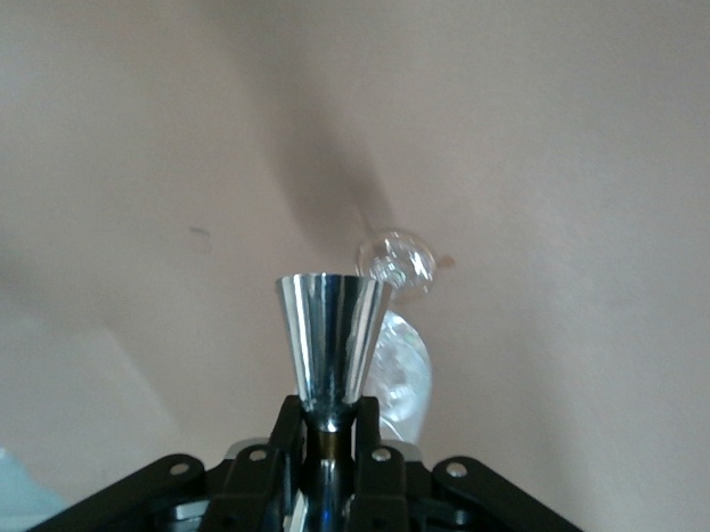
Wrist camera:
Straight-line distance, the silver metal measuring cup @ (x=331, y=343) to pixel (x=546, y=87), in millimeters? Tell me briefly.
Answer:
The straight-line distance between the silver metal measuring cup @ (x=331, y=343) and pixel (x=546, y=87) is 253mm.
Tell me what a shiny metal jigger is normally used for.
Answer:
Measuring liquid for drinks
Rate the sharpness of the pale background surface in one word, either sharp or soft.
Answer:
Soft
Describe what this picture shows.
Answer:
A black gripper holds a shiny silver cone-shaped metal cup in front of a plain pale surface, with clear, shiny transparent objects behind it.
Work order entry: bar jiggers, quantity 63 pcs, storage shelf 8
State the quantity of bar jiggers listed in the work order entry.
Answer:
63 pcs
